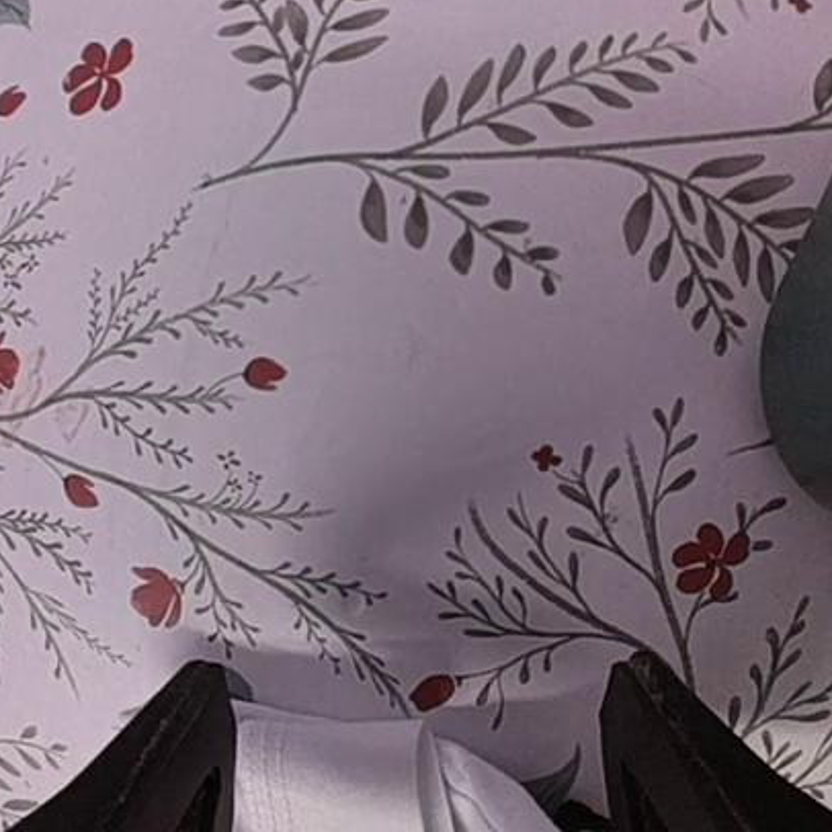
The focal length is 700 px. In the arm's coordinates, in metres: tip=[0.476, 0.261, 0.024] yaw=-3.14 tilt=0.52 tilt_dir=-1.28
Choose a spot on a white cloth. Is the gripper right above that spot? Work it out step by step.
White cloth: pixel (312, 775)
Where the gripper would land: (431, 655)
Gap right in the picture ~ -0.018 m
Gap up in the picture ~ -0.018 m
Picture right, in the arm's axes = (cos(yaw), sin(yaw)) = (cos(-3.14), sin(-3.14)) = (-1.000, -0.002)
Picture up, in the arm's axes = (-sin(yaw), cos(yaw)) = (0.002, -1.000)
Move = gap right * picture right + gap up * picture up = -0.018 * (-1.000, -0.002) + (-0.018) * (0.002, -1.000) = (0.018, 0.018) m
Target = tip + move = (0.476, 0.261) + (0.018, 0.018) = (0.494, 0.279) m
Distance to move = sqrt(0.018**2 + 0.018**2) = 0.025 m
Lined up (within 0.02 m)? 0.025 >= 0.02, so no
